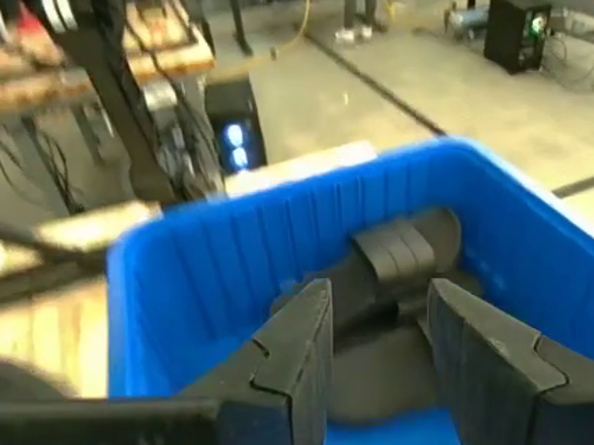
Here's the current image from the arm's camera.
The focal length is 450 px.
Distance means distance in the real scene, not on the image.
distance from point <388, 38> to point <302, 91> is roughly 1.35 metres
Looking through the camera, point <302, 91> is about 3.40 metres away.
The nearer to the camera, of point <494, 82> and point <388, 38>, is point <494, 82>.
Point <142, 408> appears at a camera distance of 0.04 metres.
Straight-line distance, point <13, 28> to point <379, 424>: 2.20 metres.
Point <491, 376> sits 0.07 metres from the camera.
